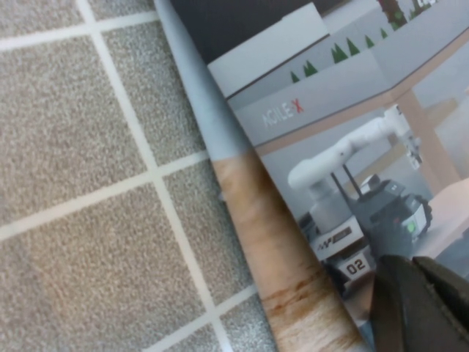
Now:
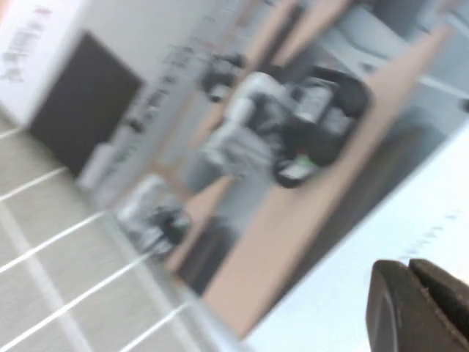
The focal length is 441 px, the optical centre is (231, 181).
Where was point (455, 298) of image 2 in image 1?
on the gripper
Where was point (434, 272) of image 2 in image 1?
on the gripper
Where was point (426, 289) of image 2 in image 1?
on the gripper
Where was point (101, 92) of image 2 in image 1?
out of view
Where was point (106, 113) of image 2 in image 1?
out of view
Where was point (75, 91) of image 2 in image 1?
out of view
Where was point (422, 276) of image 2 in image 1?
on the gripper
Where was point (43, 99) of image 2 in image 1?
out of view
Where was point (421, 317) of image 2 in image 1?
on the gripper
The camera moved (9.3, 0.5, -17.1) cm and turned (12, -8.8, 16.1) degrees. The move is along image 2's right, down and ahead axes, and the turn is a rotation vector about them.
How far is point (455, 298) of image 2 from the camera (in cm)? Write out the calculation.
Match in image 1: it moves with the camera, so can't triangulate
Estimated depth: about 8.9 cm
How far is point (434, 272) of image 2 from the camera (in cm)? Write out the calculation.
Match in image 1: it moves with the camera, so can't triangulate
Estimated depth: about 10.2 cm
